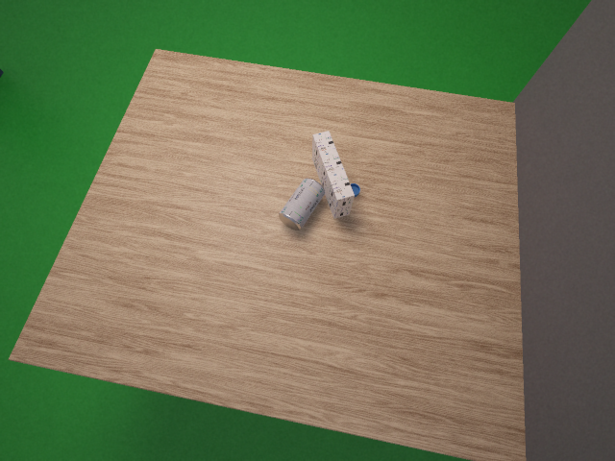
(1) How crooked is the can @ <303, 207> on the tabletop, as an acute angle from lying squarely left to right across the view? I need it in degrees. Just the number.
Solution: 58
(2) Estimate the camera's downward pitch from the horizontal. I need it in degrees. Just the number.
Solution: 68
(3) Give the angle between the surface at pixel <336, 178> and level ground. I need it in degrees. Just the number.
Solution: 0
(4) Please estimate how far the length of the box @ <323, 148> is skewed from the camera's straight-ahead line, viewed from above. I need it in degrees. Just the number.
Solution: 18
